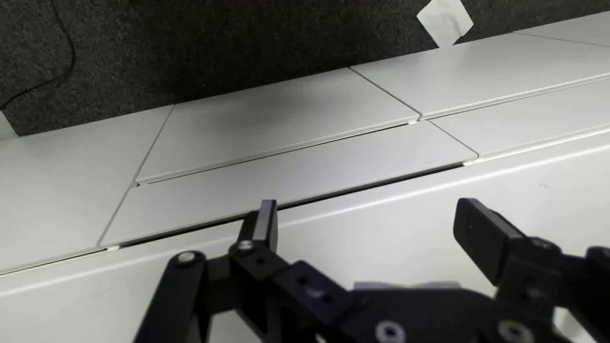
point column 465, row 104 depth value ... 28 in
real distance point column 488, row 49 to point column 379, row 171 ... 33 in
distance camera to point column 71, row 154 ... 34 in
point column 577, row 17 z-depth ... 49 in
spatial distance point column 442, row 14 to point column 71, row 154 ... 49 in
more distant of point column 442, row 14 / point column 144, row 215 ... point column 442, row 14
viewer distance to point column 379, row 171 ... 21 in
